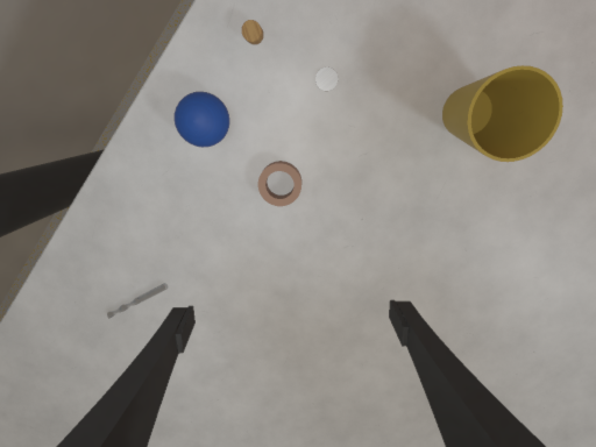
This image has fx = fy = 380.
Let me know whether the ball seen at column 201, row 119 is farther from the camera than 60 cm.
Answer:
no
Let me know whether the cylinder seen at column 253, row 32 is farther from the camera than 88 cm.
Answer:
no
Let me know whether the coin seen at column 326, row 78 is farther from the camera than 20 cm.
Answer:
yes
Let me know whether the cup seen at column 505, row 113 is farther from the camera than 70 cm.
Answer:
no
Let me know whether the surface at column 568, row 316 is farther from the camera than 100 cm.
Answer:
no
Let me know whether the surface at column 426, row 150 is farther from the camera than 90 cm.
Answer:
no
